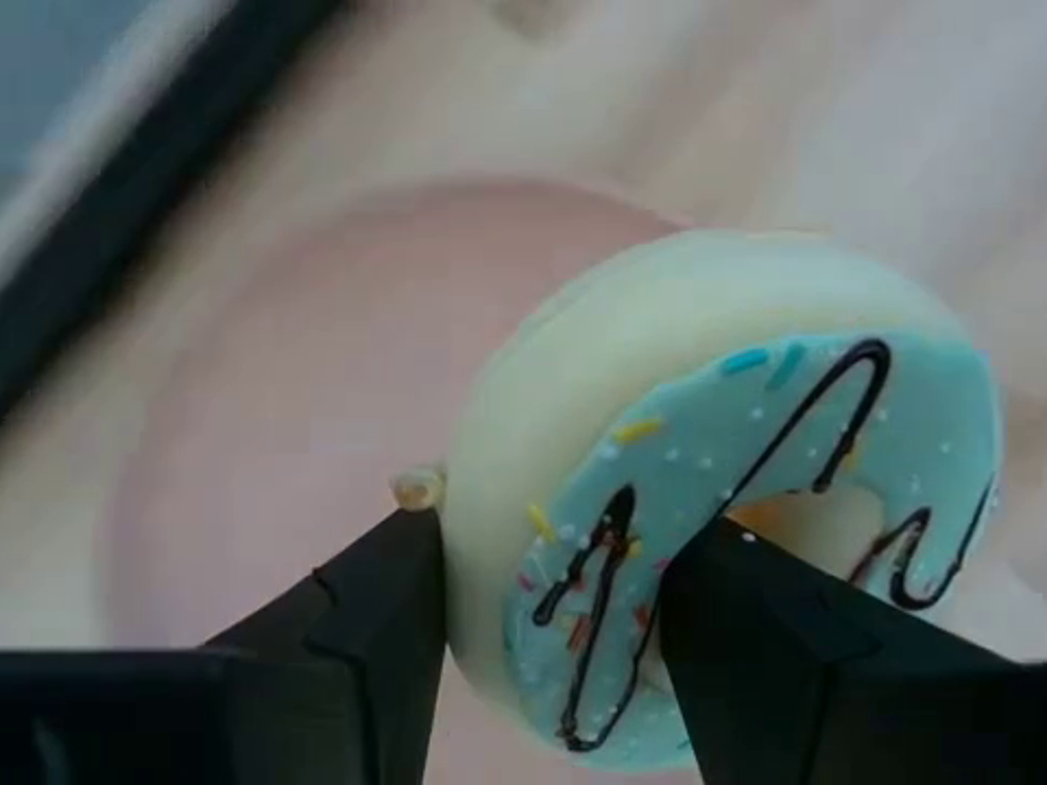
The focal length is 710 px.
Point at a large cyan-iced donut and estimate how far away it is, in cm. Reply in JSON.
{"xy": [738, 371], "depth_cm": 7.8}
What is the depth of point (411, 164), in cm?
19.3
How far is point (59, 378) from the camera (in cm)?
20.1
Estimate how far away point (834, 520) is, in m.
0.095
